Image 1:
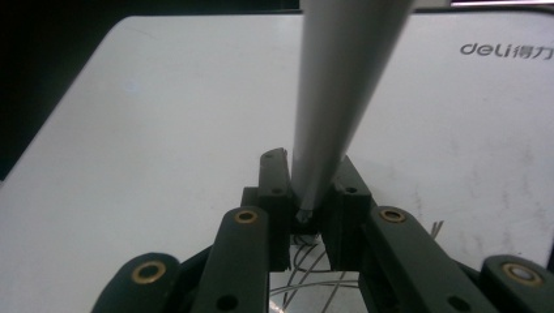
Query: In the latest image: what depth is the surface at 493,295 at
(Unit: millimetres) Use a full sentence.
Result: The camera is separated from the surface at 493,295 by 55 mm.
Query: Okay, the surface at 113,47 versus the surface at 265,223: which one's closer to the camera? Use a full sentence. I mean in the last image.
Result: Comparing the surface at 113,47 and the surface at 265,223, the smaller distance from the camera belongs to the surface at 265,223.
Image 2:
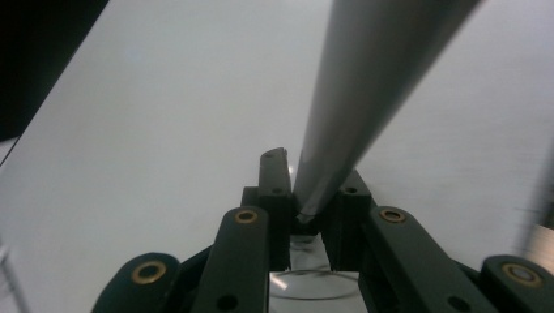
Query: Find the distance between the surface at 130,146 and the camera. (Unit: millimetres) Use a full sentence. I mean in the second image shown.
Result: Looking through the camera, the surface at 130,146 is about 198 mm away.
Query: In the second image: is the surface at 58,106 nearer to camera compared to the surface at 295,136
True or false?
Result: False.
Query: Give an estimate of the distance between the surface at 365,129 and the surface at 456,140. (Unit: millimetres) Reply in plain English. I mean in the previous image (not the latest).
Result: Straight-line distance, the surface at 365,129 to the surface at 456,140: 35 mm.
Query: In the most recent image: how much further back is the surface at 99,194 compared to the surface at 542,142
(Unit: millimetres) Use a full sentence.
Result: From the camera, the surface at 99,194 is more distant than the surface at 542,142 by 104 mm.
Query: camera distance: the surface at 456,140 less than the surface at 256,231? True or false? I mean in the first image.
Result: False.
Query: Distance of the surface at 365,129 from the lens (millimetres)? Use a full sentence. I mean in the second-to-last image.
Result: The camera is separated from the surface at 365,129 by 127 mm.
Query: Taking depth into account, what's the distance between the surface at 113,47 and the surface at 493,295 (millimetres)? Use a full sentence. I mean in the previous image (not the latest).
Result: The distance from the surface at 113,47 to the surface at 493,295 is 354 mm.
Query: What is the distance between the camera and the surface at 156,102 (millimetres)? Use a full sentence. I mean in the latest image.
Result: The distance from the camera to the surface at 156,102 is 202 mm.
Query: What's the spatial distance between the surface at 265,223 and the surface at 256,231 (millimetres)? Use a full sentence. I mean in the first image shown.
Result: The 3D distance between the surface at 265,223 and the surface at 256,231 comes to 4 mm.
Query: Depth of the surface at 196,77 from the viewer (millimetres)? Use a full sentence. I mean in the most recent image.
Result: The estimated depth of the surface at 196,77 from the camera is 190 mm.
